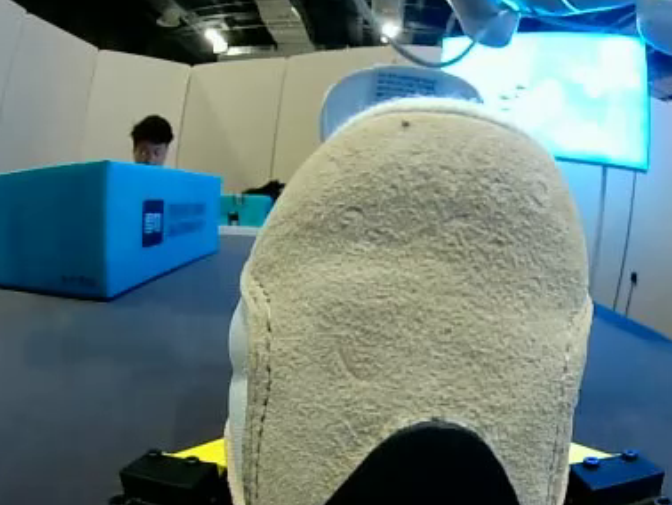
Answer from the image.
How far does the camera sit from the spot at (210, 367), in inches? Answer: Depth: 8.9 inches.
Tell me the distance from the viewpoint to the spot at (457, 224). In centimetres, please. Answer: Depth: 6.0 centimetres.
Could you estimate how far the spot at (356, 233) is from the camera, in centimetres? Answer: The camera is 6.3 centimetres from the spot at (356, 233).
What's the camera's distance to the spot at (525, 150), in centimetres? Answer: Around 6.4 centimetres.
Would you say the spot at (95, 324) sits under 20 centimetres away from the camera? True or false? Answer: False
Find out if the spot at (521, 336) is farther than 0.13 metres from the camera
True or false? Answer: False
